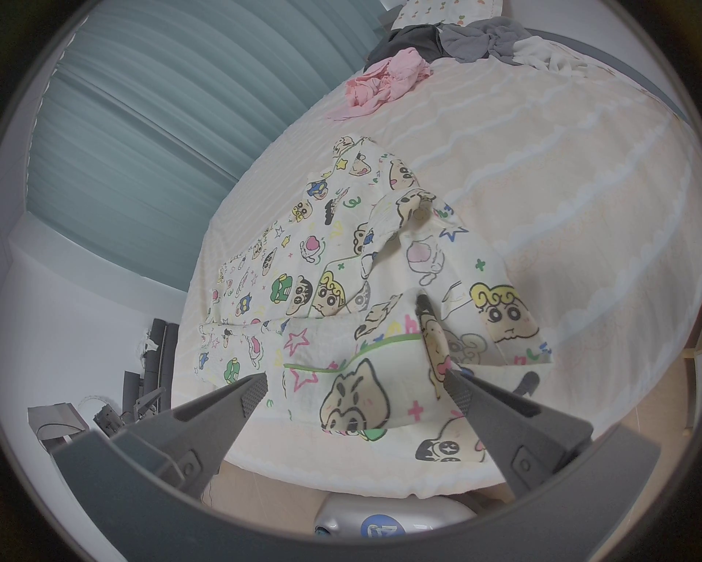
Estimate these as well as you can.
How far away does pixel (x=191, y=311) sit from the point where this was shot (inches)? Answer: 25.6 in
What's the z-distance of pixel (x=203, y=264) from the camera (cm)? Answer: 76.1 cm
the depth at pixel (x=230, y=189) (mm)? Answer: 1278 mm
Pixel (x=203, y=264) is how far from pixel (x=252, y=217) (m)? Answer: 0.484 m
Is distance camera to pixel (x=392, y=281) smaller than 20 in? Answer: yes
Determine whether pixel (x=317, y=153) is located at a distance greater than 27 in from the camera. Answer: no
